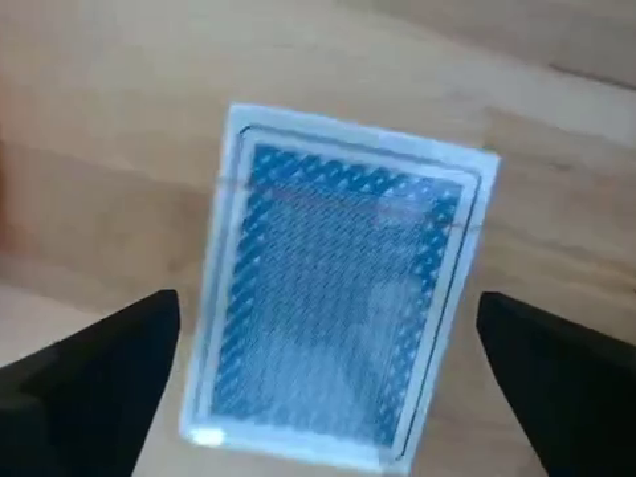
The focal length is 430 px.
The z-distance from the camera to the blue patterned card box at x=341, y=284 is 12.6 cm.
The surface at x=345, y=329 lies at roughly 12.9 cm from the camera.
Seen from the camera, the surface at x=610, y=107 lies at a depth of 12.4 cm.
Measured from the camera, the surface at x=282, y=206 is 12.1 cm away.
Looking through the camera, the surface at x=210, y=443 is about 13.3 cm away.
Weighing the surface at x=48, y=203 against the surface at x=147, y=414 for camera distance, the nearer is the surface at x=147, y=414.
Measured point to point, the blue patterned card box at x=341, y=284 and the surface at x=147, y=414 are 6.2 cm apart.
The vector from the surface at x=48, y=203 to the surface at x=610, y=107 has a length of 16.2 cm.
